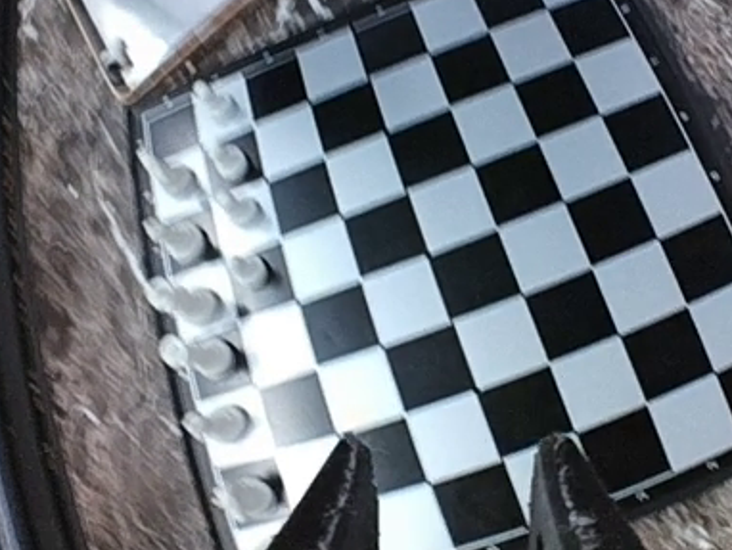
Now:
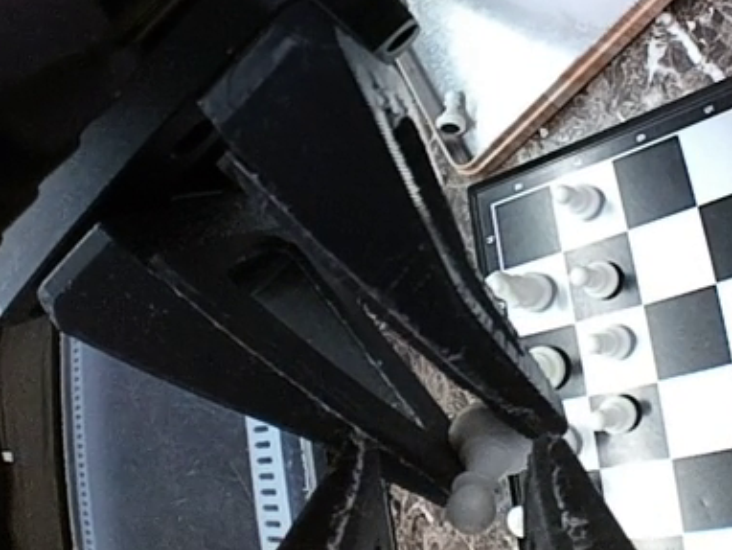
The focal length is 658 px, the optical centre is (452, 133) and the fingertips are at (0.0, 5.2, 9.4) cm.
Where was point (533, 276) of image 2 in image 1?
[178, 169]
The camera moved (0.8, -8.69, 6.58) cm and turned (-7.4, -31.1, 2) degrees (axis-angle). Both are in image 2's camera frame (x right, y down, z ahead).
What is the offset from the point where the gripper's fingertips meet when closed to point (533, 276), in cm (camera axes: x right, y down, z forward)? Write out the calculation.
Match in image 1: (178, 169)
Lens distortion: significant, but it mostly cancels in the depth
Corrected for the turn = (178, 169) rotated by (7.4, 31.1, -2) degrees = (550, 85)
Disparity in y = 85 - 276 = -191 px
Pixels from centre = 85 - 133 = -48 px
Depth = (focal length * move down - pixels from centre * move ahead) / disparity = (658 * (-8.69) - (-48) * 6.58) / (-191) = (-5718.02 - (-315.84)) / (-191) = -5402.18 / (-191) = 28.3 cm
Right of the camera ≈ 3.6 cm
Down from the camera ≈ 6.3 cm
Offset = (right, down, depth) - fingertips = (3.6, 6.3, 28.3) - (0.0, 5.2, 9.4) = (3.6, 1.1, 18.9) cm
Between the fingers? no
